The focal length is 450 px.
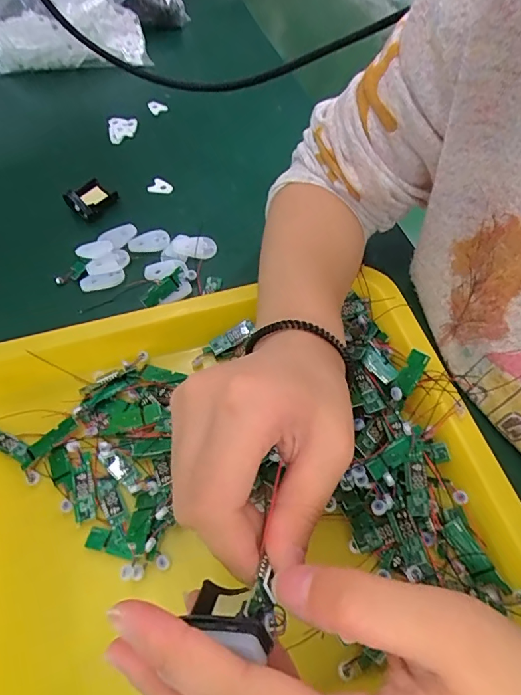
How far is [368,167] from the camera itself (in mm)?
279

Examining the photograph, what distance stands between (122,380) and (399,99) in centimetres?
24.6

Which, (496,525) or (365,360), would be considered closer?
(496,525)

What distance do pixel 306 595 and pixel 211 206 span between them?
1.171 feet

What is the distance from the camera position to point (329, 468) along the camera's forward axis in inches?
6.72

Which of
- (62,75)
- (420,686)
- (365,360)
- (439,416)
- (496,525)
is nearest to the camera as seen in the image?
(420,686)

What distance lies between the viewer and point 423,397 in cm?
28.3

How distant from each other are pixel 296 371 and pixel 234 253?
0.238 m

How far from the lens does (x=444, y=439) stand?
272mm

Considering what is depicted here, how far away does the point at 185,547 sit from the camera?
263 millimetres

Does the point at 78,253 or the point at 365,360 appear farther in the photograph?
the point at 78,253

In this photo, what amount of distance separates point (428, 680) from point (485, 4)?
0.251 meters

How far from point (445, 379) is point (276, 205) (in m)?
0.162

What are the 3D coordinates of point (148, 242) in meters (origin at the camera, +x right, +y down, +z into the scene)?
(-0.099, -0.092, 0.399)

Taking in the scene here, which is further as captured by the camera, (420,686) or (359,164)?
(359,164)

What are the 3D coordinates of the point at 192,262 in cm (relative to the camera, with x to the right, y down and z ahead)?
(-5.8, -7.2, 38.4)

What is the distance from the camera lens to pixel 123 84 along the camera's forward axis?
0.581 metres

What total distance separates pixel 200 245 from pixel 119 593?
10.39 inches

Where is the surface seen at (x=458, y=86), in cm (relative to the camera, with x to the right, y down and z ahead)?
(9.5, -12.5, 21.7)

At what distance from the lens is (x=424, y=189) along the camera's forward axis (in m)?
0.293

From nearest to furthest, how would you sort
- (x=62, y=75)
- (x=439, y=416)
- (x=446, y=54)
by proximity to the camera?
(x=446, y=54) < (x=439, y=416) < (x=62, y=75)

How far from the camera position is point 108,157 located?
1.563ft

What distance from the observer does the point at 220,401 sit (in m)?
0.155
